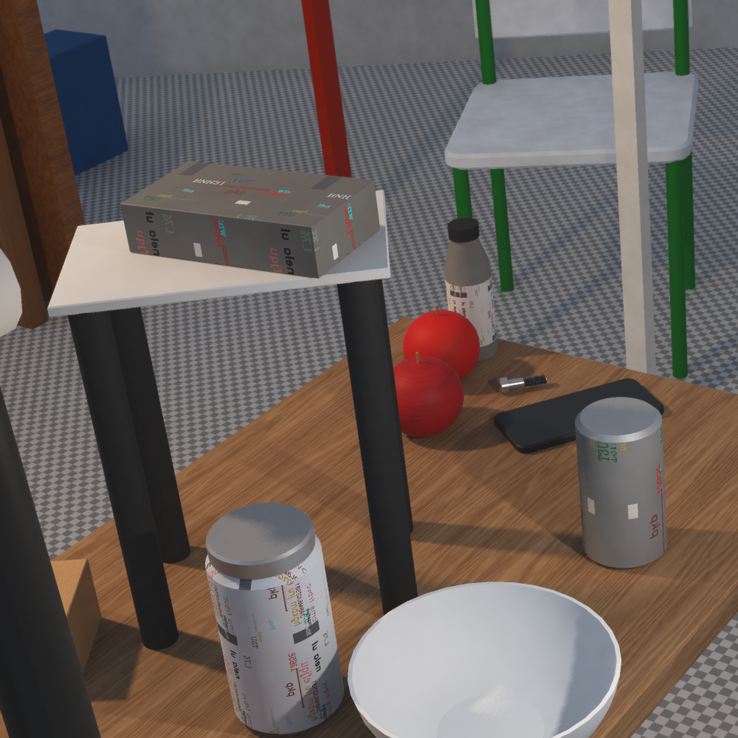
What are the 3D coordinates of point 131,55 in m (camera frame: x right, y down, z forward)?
(-0.753, -0.994, 5.102)

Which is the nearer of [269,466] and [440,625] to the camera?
[440,625]

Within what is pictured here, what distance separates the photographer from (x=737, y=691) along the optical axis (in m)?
2.217

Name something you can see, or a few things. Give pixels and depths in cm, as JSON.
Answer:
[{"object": "box", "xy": [252, 218], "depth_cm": 109.4}, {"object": "jar", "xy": [274, 618], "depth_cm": 107.8}]

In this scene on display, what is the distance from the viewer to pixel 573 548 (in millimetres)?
1290

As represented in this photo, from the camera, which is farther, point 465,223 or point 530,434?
point 465,223

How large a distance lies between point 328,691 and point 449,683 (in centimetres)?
8.8

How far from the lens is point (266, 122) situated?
15.064ft

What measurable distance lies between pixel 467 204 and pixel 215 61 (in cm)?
231.9

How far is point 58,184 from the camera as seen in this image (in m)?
3.455

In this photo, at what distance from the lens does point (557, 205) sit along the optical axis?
3.803 meters

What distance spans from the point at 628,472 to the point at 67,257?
446mm

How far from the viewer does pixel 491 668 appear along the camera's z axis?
1.151 metres

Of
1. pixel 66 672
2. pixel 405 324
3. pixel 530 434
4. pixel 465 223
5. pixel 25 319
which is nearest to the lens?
pixel 66 672

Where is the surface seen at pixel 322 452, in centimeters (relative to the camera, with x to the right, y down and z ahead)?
(-4.2, 7.7, 147.0)

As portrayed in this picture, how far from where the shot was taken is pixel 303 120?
4.564 metres

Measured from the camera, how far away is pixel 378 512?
118.4 cm

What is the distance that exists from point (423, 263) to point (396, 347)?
1.975 m
